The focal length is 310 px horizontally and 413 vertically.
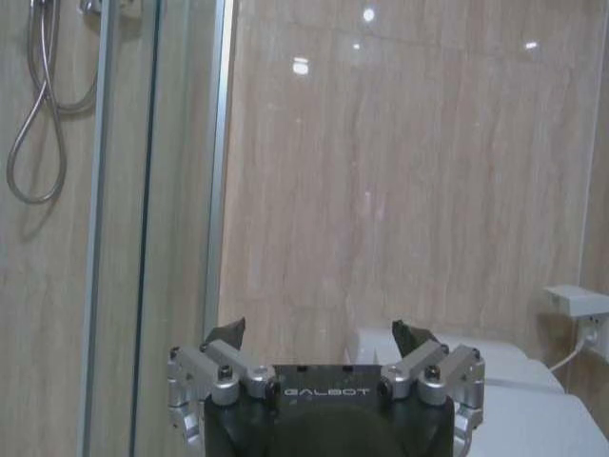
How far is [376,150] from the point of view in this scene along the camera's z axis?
883mm

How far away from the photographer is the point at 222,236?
2.852 feet

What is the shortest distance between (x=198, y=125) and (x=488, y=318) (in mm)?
888

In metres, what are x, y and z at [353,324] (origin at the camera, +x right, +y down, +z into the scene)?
(0.131, 0.195, 0.866)

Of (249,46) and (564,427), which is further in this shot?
(249,46)

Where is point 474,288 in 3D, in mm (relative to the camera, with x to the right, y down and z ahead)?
(483, 124, 883)

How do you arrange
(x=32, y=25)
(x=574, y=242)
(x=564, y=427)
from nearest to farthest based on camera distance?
1. (x=564, y=427)
2. (x=32, y=25)
3. (x=574, y=242)

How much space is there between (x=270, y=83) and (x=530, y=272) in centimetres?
86.1

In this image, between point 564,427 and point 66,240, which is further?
point 66,240

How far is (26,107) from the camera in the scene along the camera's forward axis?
2.693 feet

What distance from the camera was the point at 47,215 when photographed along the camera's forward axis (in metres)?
0.822

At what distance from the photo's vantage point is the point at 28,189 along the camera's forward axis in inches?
32.41

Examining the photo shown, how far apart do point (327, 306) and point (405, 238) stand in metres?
0.265

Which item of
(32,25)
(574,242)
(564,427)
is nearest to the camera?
(564,427)

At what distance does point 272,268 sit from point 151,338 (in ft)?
1.163

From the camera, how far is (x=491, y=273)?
2.908 ft

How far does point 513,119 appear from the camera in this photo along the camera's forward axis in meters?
0.902

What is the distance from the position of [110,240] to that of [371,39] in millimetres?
775

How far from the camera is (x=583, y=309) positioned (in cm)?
74.6

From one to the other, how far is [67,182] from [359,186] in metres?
0.798

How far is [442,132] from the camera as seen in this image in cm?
89.1

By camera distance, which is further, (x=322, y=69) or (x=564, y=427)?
(x=322, y=69)

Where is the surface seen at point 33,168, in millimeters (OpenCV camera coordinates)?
(-733, -126, 825)
